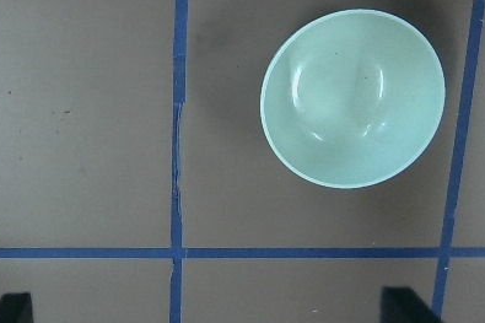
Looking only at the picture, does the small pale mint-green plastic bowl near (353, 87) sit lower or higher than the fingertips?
Higher
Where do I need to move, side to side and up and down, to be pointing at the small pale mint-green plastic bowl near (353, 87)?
Right 5.6 inches, up 1.2 inches
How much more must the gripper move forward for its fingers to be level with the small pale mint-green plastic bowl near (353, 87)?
12.1 inches
